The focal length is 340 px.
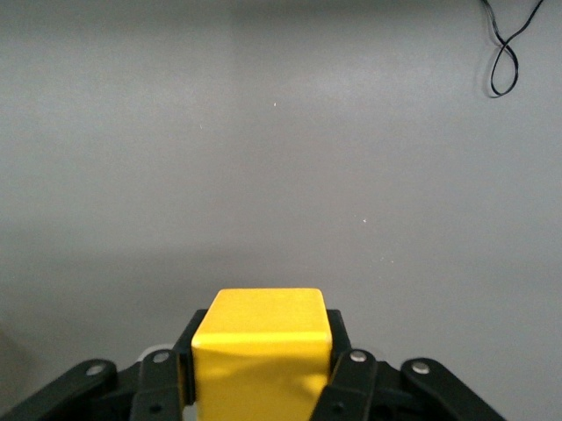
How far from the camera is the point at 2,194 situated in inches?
22.33

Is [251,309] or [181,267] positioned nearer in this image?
[251,309]

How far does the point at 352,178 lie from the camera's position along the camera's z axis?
1.782ft

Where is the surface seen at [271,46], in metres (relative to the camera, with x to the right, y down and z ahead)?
(-0.017, -0.249, 0.508)

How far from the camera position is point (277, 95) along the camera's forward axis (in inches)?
20.53

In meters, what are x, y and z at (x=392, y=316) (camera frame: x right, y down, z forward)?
(0.190, 0.181, 0.587)

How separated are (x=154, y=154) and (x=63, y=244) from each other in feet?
0.76

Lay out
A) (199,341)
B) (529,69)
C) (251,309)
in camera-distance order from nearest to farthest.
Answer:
(199,341) < (251,309) < (529,69)

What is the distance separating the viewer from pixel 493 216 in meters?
0.55

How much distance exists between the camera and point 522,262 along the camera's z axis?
561 millimetres

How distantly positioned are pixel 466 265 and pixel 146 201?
1.787ft

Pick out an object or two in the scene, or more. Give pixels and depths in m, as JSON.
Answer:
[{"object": "block", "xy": [261, 346], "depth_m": 0.114}]

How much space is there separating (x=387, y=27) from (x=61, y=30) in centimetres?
49.3

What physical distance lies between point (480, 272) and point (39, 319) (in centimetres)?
78.1

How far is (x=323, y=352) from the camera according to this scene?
11.4cm

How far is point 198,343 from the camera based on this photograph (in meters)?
0.12

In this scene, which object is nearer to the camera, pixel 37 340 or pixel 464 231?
pixel 464 231

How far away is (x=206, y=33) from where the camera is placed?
50.7cm
